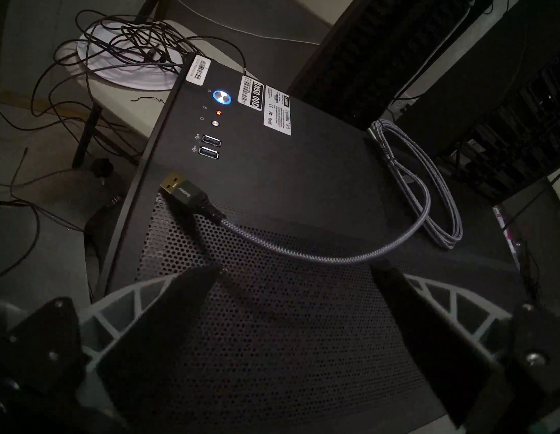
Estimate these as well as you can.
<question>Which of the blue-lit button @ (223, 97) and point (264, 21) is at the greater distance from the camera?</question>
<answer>Point (264, 21)</answer>
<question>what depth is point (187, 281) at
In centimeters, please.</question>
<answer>Approx. 9.4 cm</answer>
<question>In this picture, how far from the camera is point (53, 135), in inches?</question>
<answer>Approx. 29.8 in</answer>
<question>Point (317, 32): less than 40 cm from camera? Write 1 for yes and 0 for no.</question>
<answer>0</answer>
